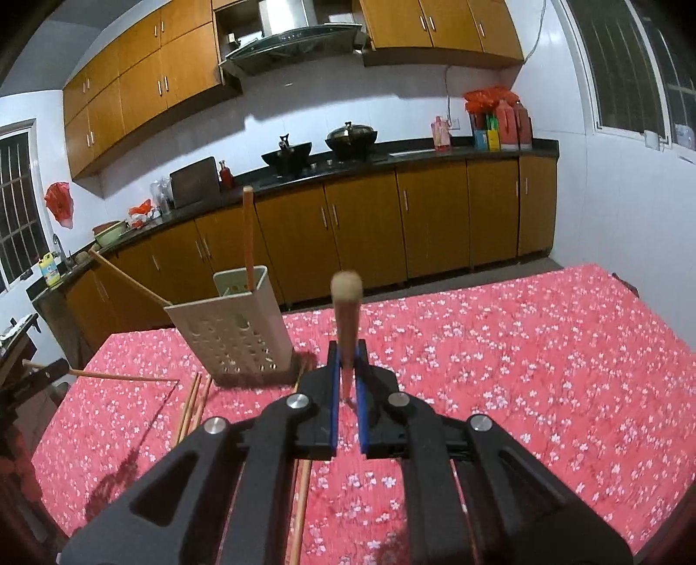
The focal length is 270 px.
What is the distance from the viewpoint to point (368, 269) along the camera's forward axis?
1549mm

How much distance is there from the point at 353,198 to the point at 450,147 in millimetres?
886

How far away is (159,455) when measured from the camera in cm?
22.4

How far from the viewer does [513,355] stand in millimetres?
290

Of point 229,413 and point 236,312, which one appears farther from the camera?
point 229,413

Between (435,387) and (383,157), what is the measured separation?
151.8 centimetres

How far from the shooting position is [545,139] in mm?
1257

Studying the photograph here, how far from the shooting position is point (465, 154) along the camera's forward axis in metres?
1.248

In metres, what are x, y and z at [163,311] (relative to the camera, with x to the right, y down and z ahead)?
(-1.322, 0.200, 1.595)

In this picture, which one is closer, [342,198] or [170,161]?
[342,198]

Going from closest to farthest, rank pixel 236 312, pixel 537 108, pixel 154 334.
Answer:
pixel 236 312
pixel 154 334
pixel 537 108

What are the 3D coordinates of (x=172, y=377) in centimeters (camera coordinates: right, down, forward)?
(-29.1, 15.6, 35.5)

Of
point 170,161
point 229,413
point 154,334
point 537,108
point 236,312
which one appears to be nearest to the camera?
point 236,312

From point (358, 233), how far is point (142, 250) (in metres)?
1.400

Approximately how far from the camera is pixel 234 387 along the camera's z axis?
0.330m

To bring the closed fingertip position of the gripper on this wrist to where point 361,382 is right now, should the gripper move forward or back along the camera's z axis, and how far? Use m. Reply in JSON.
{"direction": "back", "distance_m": 0.039}

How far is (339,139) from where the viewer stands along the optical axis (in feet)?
4.546

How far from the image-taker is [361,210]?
1373 mm

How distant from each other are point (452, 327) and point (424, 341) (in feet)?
0.166

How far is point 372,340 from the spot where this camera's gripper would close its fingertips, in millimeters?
252

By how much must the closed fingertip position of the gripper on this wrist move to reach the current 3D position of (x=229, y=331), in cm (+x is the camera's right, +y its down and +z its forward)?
(-13.5, 1.8, 15.2)

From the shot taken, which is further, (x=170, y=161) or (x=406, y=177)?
(x=170, y=161)

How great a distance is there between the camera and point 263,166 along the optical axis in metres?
1.722

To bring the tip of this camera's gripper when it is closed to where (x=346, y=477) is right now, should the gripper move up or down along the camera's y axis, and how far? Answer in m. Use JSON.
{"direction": "down", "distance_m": 0.147}

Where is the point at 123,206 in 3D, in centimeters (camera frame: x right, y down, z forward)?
(-202.7, -69.8, 171.1)

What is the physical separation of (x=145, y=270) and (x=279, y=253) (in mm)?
988

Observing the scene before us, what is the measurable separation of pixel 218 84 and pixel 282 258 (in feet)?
3.849
